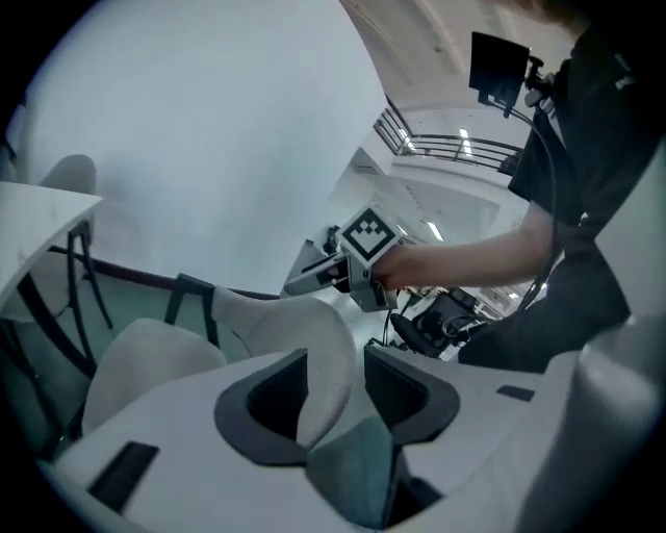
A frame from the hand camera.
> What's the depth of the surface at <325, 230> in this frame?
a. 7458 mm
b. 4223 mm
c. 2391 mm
b
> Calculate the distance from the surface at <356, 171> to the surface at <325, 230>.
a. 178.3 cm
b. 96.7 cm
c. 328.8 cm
a
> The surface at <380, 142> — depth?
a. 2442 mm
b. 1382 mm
a
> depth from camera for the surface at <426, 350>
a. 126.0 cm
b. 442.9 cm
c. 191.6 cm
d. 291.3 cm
a
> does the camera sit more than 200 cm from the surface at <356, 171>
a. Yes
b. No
a
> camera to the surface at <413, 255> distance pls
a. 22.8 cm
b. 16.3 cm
a
